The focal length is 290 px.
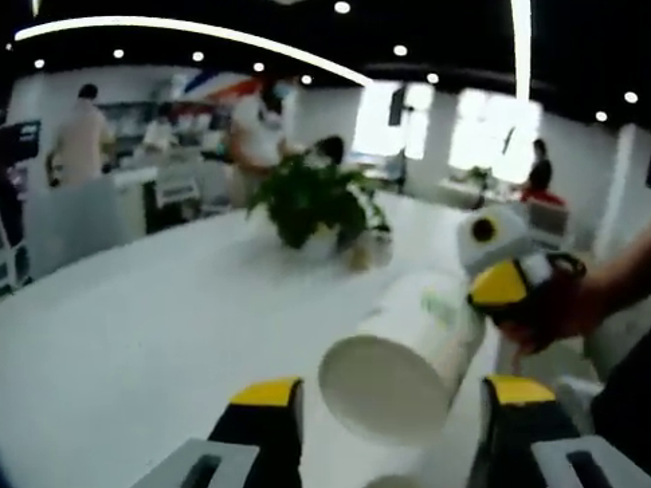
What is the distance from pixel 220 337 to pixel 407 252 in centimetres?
70.1

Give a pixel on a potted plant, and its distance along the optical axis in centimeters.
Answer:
(316, 204), 73.5 centimeters

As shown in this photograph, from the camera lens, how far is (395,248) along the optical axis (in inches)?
39.68

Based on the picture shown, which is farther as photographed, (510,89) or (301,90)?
(301,90)

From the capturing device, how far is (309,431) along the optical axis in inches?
13.32

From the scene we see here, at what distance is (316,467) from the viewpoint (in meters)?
0.283

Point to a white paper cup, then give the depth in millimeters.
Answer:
[396, 365], 90 millimeters

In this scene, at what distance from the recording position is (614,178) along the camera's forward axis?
2759 millimetres

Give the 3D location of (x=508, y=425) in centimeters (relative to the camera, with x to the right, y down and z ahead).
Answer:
(5.0, 5.3, 5.8)

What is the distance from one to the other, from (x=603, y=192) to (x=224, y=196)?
5.598m

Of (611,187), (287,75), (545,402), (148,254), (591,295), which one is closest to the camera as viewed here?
(545,402)

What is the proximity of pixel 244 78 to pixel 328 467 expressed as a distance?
6.121 metres

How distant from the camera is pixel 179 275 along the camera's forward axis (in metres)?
0.729

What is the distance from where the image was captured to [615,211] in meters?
2.668

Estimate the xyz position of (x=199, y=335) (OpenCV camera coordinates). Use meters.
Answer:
(-0.260, 0.175, 0.513)

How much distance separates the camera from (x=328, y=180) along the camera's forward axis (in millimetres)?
766

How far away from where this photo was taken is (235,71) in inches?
185.42

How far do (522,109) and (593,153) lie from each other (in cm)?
151.0

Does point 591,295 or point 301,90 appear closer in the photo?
point 591,295
